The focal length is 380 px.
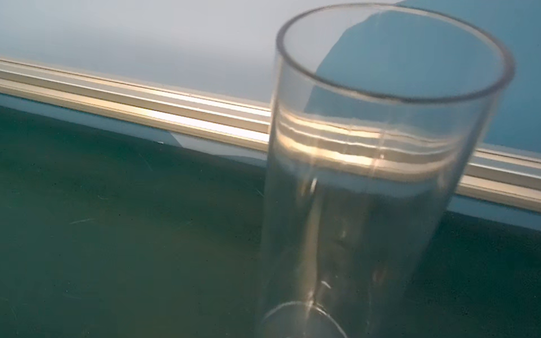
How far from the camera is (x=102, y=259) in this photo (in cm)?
31.2

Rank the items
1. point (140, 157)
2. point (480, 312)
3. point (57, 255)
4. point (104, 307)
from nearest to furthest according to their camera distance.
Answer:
point (104, 307) → point (57, 255) → point (480, 312) → point (140, 157)

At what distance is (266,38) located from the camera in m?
0.348

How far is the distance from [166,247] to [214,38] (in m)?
0.188

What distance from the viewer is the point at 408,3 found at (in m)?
0.314

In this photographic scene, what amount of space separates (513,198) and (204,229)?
24.6 centimetres

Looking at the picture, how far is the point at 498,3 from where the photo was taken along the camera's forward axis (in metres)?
0.306

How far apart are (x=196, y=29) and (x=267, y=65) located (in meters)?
0.075

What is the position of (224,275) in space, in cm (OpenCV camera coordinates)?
(-4.1, 8.3, 32.2)

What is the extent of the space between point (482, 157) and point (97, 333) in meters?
0.325

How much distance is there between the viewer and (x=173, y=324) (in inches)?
11.20

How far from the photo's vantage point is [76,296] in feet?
0.936

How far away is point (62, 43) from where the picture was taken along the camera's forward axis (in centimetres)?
38.9

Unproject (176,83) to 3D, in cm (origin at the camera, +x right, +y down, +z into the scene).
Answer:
(-10.1, -8.6, 39.3)

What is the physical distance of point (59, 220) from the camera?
0.333m

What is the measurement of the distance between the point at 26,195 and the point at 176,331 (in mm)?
210

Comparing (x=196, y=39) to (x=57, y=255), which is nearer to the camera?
(x=57, y=255)

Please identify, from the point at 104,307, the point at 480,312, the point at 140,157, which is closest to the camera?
the point at 104,307

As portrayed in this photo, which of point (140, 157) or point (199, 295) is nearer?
point (199, 295)

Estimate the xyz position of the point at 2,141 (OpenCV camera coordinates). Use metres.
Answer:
(-0.320, -0.030, 0.400)

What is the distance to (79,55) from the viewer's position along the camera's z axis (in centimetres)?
39.6

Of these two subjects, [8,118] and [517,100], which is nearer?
[517,100]

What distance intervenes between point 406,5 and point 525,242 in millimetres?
228
